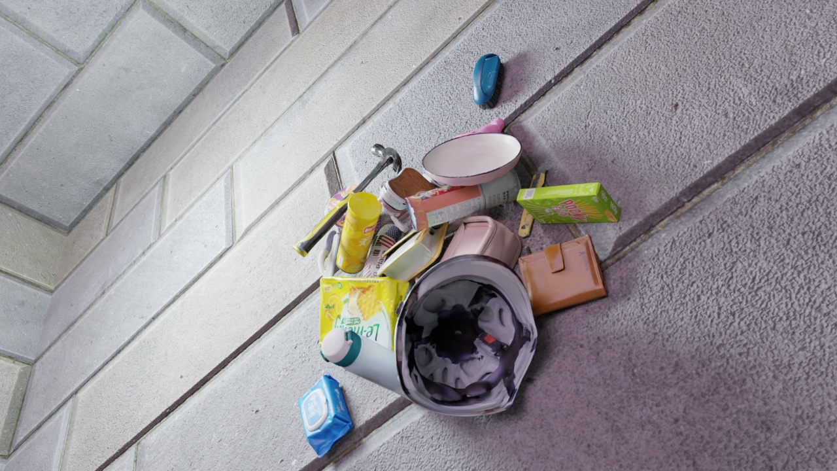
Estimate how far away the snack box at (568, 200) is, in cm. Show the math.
Edge pixels: (521, 205), (615, 202)
Actual span across the view ≈ 16.3 cm
Apparent span = √((615 - 521)² + (205 - 202)²) = 94 px
Focal length ≈ 600 px
Depth = focal length · actual span / apparent span = 600 · 16.3 / 94 = 104.0 cm
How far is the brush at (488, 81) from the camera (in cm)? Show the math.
Edge pixels: (488, 53), (488, 108)
Actual span across the view ≈ 12.7 cm
Apparent span = 108 - 53 = 55 px
Depth = focal length · actual span / apparent span = 600 · 12.7 / 55 = 138.5 cm
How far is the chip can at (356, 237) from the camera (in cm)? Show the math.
Edge pixels: (367, 192), (350, 273)
Actual span across the view ≈ 18.2 cm
Apparent span = √((367 - 350)² + (273 - 192)²) = 83 px
Depth = focal length · actual span / apparent span = 600 · 18.2 / 83 = 131.6 cm
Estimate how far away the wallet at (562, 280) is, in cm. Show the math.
Edge pixels: (526, 289), (600, 266)
Actual span across the view ≈ 12.9 cm
Apparent span = √((600 - 526)² + (289 - 266)²) = 77 px
Depth = focal length · actual span / apparent span = 600 · 12.9 / 77 = 100.5 cm
